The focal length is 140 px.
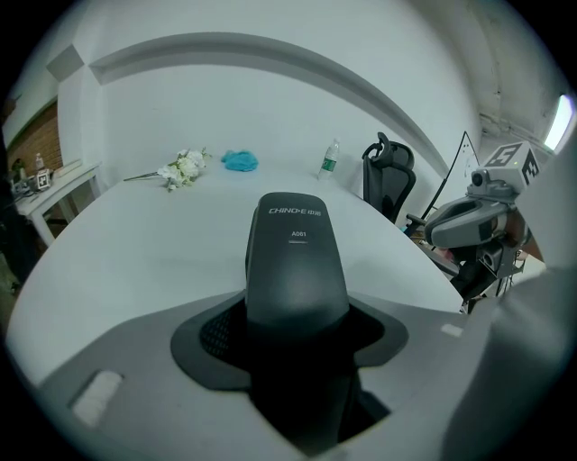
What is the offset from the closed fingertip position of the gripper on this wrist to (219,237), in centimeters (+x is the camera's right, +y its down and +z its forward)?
(-12.9, -3.7, 10.6)

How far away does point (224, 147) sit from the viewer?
2.450 ft

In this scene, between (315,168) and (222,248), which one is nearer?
(222,248)

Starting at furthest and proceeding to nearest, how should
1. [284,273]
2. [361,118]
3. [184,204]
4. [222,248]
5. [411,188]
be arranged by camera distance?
[361,118] → [411,188] → [184,204] → [222,248] → [284,273]

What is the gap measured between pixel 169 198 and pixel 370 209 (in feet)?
2.25

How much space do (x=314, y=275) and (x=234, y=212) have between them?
0.25 metres

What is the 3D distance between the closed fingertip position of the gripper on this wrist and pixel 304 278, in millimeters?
37

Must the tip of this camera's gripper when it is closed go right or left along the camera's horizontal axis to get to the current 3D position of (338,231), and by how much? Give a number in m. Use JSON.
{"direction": "right", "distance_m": 0.108}

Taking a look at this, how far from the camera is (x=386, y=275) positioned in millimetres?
234

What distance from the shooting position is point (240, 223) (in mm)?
258

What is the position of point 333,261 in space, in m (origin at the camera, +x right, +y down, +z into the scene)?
(0.030, 0.024, 0.091)

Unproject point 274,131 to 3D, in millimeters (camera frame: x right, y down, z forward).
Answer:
(-107, -639, 790)

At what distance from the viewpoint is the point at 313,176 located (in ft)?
2.41

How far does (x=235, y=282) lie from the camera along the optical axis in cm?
16.2

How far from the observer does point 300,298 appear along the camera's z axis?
73mm

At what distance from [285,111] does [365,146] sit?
0.76 m

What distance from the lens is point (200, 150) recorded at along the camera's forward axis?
0.71 meters

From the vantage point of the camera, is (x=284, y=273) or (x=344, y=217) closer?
(x=284, y=273)

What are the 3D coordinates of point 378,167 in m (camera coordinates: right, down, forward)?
(0.560, -0.386, 0.743)

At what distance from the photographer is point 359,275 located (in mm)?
221

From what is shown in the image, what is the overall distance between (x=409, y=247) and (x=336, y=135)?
3.158 feet

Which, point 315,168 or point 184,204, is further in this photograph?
point 315,168

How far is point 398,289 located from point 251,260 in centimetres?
27.8

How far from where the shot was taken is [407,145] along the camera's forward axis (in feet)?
3.65

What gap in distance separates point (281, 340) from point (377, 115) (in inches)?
60.30

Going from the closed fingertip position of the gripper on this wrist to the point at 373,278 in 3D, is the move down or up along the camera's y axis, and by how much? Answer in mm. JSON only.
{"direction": "down", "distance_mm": 40}

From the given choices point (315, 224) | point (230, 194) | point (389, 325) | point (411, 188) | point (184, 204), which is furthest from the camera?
point (411, 188)
